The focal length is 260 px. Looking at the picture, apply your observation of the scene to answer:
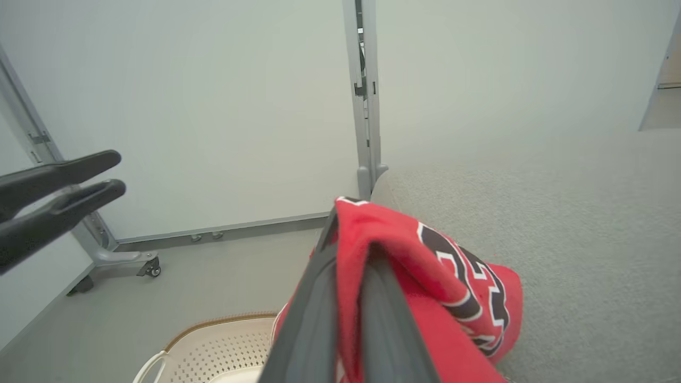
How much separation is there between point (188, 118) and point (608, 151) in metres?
1.019

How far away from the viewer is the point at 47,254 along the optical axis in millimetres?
706

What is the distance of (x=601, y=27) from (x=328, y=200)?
98.7 centimetres

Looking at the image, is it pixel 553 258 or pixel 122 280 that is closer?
pixel 553 258

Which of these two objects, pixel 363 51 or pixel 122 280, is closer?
pixel 363 51

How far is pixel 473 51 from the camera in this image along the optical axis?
2.442 feet

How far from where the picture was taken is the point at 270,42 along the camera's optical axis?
71.3cm

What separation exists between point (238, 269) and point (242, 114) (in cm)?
49.9

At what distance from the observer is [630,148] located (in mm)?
461

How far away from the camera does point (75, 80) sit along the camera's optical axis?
28.13 inches

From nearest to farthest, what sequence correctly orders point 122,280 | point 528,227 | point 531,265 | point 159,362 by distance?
point 531,265
point 528,227
point 159,362
point 122,280

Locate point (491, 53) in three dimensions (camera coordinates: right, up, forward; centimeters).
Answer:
(44.4, 39.8, 74.7)

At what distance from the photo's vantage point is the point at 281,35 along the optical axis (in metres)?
0.707

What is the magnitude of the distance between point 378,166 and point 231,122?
48.7cm

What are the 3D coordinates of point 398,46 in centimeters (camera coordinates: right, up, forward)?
(16.9, 40.7, 73.2)

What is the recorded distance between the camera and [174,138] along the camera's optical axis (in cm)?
81.1

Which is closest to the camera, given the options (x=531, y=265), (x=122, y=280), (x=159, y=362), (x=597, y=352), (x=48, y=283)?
(x=597, y=352)

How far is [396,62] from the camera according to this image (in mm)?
750

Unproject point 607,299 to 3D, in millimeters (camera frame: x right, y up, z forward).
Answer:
(254, -103, 235)

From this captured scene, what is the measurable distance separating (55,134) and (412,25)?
1125 millimetres

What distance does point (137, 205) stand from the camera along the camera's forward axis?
2.974 ft

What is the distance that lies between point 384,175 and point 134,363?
754 millimetres
